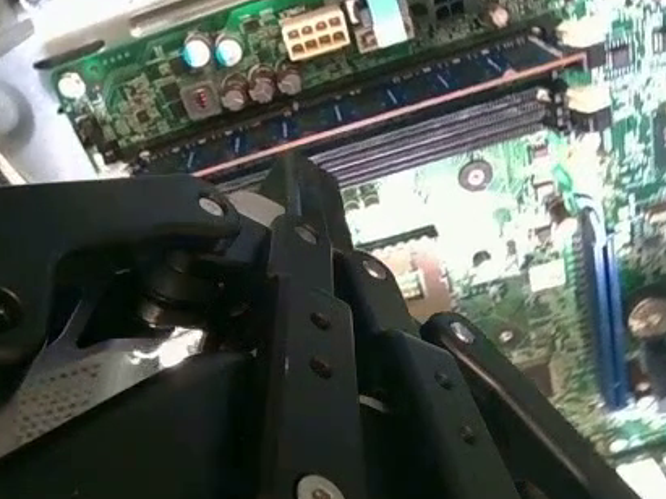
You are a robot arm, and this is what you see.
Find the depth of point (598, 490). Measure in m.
Around 0.093 meters.
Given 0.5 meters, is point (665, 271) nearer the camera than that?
Yes.
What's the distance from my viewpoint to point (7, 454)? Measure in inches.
Around 2.4 inches.
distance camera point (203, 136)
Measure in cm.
Around 19.8 centimeters.
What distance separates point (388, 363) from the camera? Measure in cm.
Around 9.8 centimeters.
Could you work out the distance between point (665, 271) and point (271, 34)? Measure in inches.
Around 6.9 inches.
